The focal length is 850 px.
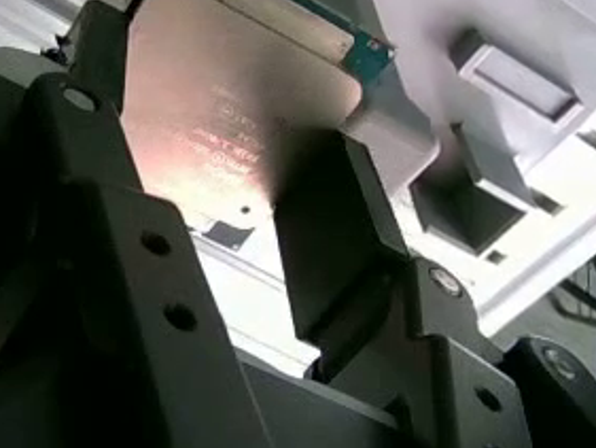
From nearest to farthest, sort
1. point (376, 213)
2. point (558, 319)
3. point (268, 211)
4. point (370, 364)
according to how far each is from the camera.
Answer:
1. point (370, 364)
2. point (376, 213)
3. point (268, 211)
4. point (558, 319)

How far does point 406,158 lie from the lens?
23.2 centimetres

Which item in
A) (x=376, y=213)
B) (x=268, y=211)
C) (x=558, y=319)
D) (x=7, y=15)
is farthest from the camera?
(x=558, y=319)

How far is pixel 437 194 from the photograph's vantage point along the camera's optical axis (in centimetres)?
41.5

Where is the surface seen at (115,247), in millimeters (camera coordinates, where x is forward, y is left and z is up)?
(81, 18, -2)

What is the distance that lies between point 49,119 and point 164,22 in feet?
0.14

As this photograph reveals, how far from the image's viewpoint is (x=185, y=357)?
74 millimetres

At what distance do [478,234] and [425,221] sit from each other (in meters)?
0.03

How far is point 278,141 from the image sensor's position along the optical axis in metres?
0.15

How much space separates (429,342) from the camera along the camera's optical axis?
105 millimetres

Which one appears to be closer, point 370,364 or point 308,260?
point 370,364

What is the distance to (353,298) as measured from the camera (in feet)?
0.43

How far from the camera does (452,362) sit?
10.2 cm

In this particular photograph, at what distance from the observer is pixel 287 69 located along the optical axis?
143 mm

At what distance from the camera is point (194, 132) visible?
148mm

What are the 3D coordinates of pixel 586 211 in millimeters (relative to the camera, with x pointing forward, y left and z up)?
(447, -141, 7)

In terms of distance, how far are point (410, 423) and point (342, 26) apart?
0.07m

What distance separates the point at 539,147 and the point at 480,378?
12.83 inches

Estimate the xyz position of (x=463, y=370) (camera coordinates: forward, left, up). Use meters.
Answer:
(0.101, -0.018, -0.016)

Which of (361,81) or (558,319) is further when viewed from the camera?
(558,319)

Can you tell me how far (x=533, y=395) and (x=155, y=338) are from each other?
0.06 metres

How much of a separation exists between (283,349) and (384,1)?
0.22m
